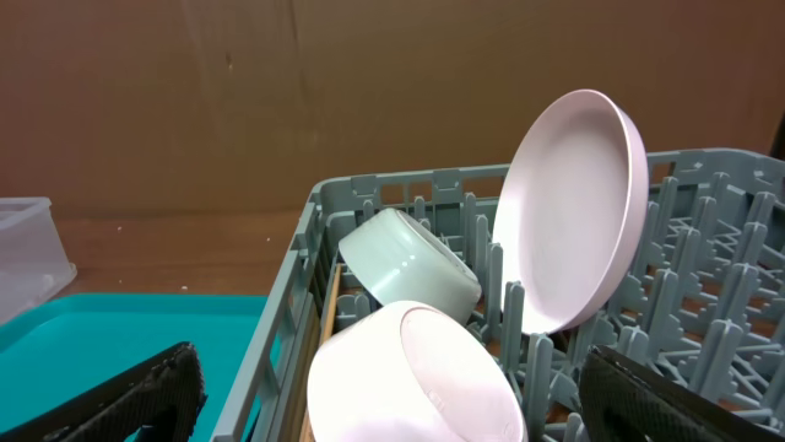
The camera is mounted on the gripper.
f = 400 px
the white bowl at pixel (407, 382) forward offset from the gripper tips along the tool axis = 4.7 centimetres.
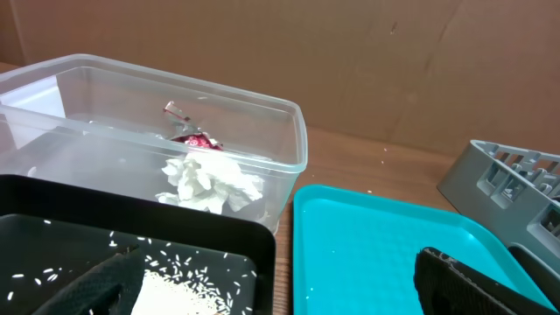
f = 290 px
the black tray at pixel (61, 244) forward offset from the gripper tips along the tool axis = 12.0 centimetres.
